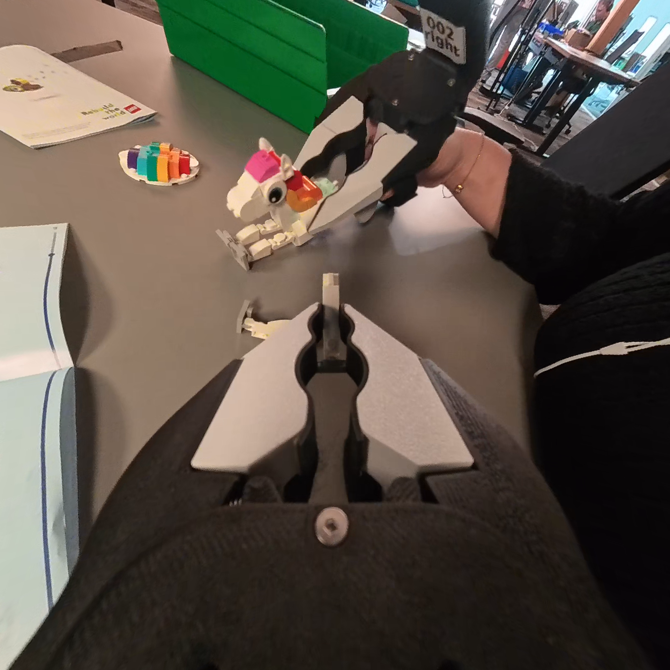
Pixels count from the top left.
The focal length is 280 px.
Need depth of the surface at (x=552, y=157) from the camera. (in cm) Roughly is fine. 85 cm.
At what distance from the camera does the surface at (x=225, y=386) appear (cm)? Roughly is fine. 8 cm.
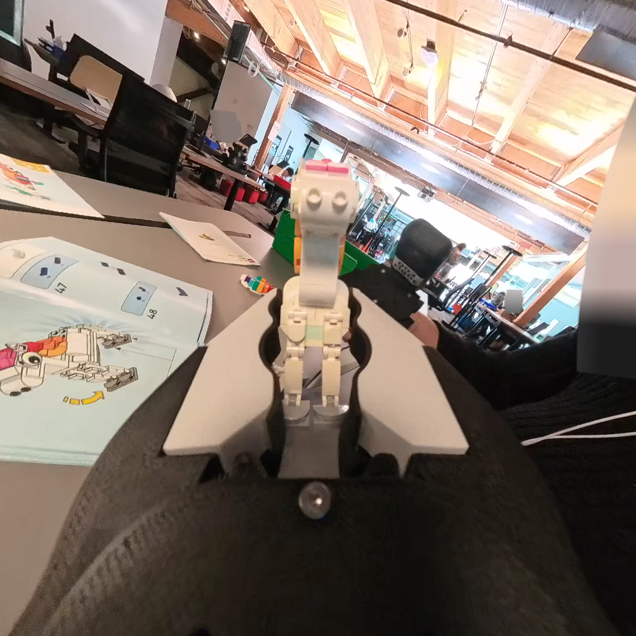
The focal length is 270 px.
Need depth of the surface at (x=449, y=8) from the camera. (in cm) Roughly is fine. 295 cm.
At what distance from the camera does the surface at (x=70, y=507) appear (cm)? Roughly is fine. 13 cm.
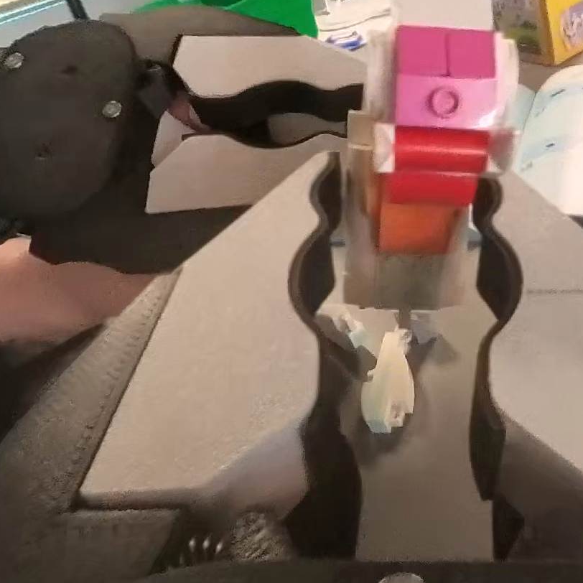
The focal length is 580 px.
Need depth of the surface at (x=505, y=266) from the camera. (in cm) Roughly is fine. 9 cm.
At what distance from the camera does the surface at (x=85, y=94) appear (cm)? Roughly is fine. 19 cm.
